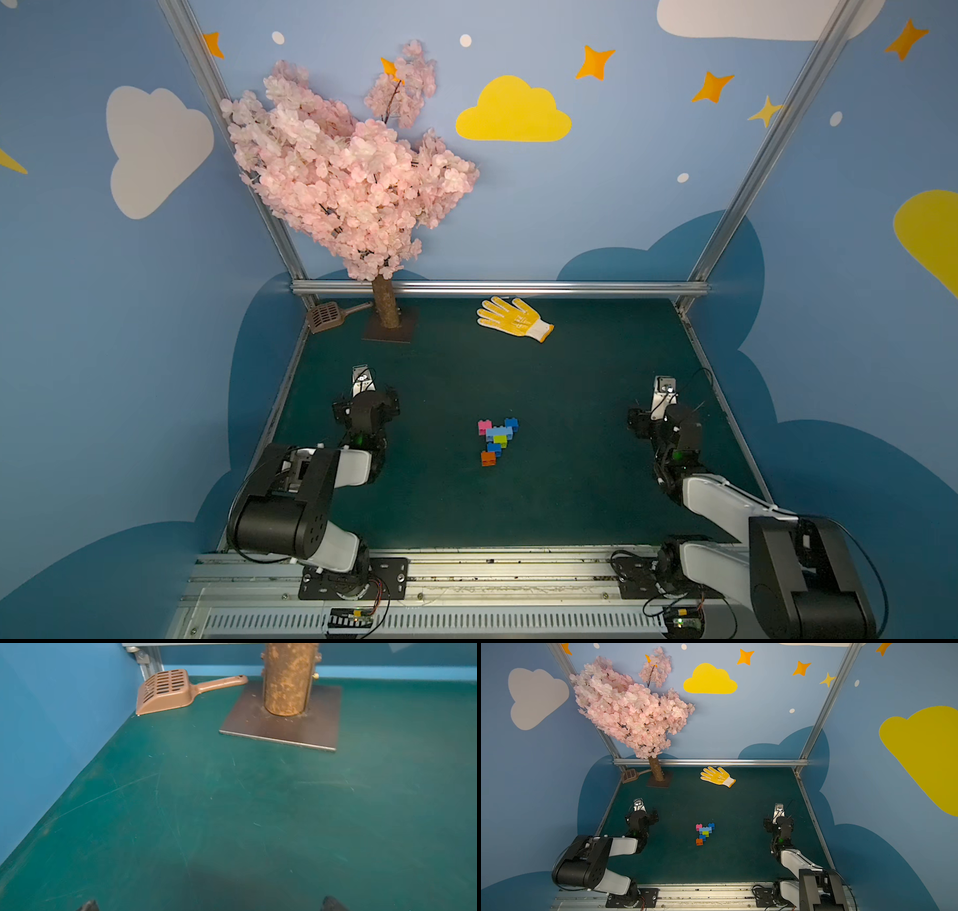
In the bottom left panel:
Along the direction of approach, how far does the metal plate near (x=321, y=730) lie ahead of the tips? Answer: ~0.195 m.
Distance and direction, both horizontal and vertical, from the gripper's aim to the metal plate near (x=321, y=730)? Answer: Right by 0.134 m; up by 0.010 m.
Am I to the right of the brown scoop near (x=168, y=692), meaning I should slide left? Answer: Yes.
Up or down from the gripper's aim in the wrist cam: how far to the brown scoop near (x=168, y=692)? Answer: Up by 0.034 m.
